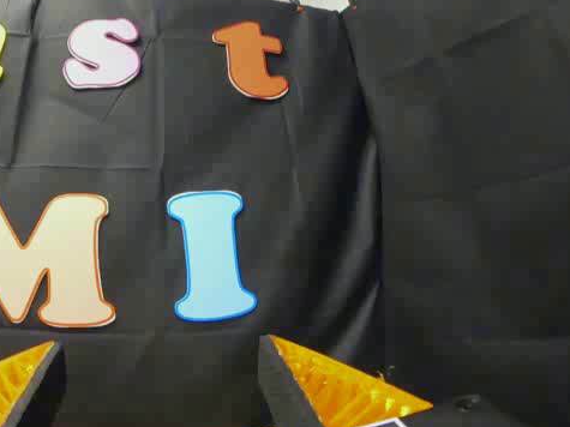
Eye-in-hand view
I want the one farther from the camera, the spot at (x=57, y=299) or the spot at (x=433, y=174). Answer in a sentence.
The spot at (x=433, y=174) is deeper.
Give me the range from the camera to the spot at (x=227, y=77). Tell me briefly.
Maybe 82.6 centimeters.
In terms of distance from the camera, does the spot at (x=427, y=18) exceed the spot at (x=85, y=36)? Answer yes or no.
yes
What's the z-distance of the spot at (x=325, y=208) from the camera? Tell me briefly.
Approximately 85.2 centimeters.
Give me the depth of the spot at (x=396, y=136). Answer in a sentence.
I'd estimate 94.8 centimeters.
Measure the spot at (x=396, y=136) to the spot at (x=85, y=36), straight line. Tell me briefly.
Just about 80.5 centimeters.
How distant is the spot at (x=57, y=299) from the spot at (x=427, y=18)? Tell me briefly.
Roughly 110.4 centimeters in a straight line.
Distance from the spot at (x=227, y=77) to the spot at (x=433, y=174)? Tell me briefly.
~55.1 centimeters
